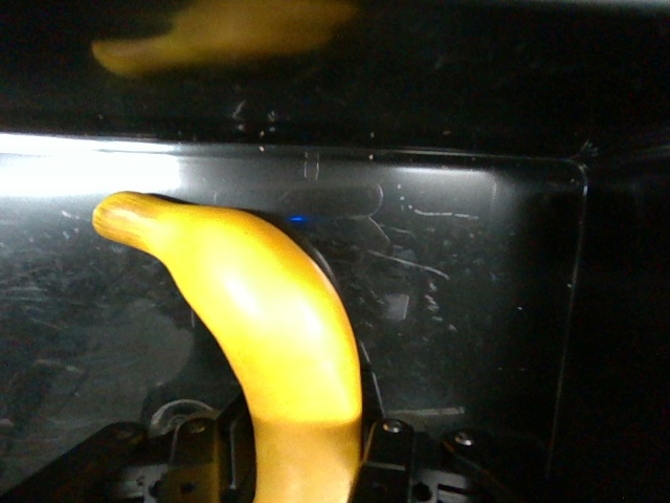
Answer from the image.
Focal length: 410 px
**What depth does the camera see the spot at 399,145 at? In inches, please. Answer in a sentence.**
It's roughly 5.5 inches from the lens.

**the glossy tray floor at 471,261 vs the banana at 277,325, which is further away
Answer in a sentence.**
The glossy tray floor lies farther out.

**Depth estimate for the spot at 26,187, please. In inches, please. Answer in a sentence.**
I'd say 5.5 inches.

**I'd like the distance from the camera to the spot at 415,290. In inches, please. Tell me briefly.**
Looks like 5.9 inches.

